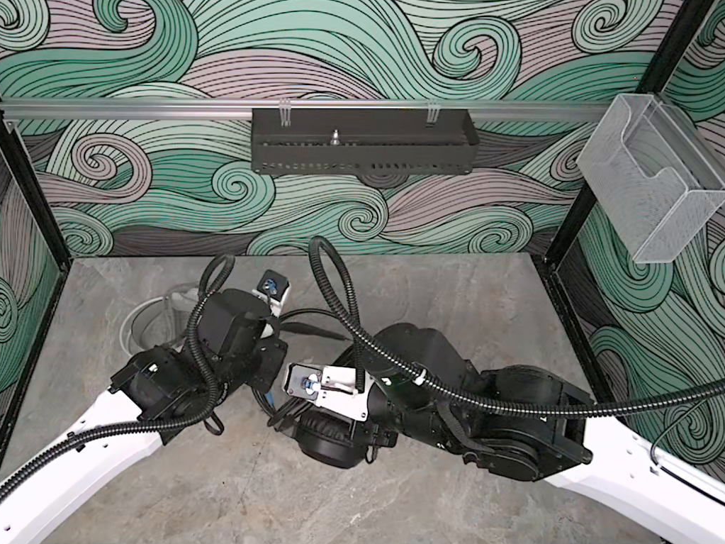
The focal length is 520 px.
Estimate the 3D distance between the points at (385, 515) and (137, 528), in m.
0.41
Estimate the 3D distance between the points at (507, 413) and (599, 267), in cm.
89.3
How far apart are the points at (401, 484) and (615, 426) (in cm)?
53.0
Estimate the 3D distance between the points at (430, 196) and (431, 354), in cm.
84.4
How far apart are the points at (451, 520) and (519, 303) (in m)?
0.54
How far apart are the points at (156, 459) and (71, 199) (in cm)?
62.9
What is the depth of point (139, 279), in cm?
121.6
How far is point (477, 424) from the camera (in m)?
0.43
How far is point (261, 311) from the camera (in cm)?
53.9
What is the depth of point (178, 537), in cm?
83.4
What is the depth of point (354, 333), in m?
0.41
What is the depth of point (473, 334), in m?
1.11
